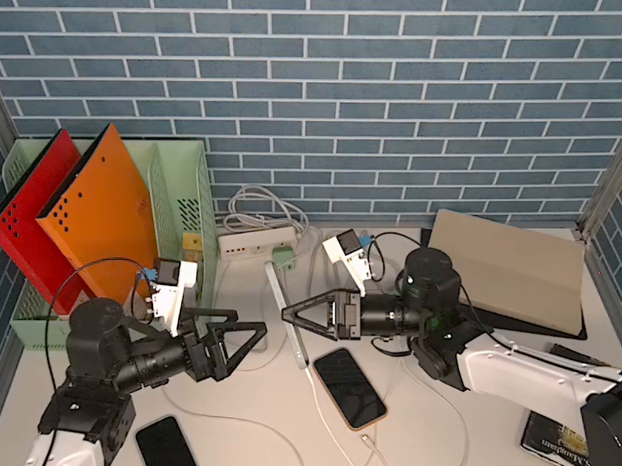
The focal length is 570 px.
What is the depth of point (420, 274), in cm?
68.1
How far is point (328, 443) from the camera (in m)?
0.757
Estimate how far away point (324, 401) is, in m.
0.975
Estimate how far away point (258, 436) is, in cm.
93.2
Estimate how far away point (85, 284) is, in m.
0.916
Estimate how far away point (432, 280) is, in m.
0.673
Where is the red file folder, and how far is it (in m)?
(16, 229), 0.843 m
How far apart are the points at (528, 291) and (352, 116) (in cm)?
49.2
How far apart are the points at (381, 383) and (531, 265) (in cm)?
44.7
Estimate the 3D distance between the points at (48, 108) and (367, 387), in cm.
77.6
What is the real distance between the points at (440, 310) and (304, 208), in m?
0.587
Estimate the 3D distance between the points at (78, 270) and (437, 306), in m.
0.557
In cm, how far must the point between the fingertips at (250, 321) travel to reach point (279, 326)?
3.9
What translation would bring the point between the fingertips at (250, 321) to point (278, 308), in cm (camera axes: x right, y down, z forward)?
3.7, -1.6, -0.1
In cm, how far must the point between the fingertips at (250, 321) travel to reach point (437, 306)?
23.8
